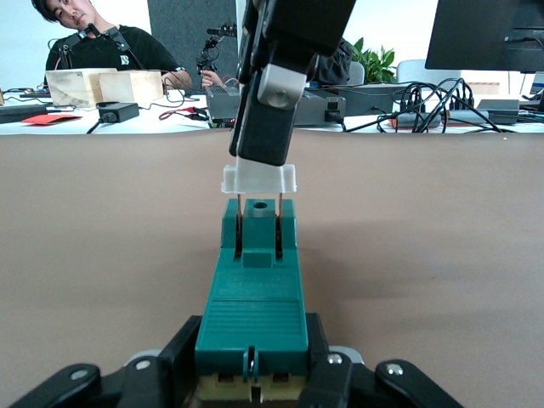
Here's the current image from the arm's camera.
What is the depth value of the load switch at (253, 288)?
0.15 metres
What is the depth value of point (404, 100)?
0.69 metres
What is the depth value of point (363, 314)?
0.18 metres
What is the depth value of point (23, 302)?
0.18 metres
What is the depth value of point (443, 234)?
0.25 metres
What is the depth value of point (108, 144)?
0.52 metres
